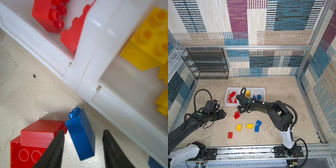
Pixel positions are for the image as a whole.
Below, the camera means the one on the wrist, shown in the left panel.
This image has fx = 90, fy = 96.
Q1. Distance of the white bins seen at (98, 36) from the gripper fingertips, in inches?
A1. 3.4 in

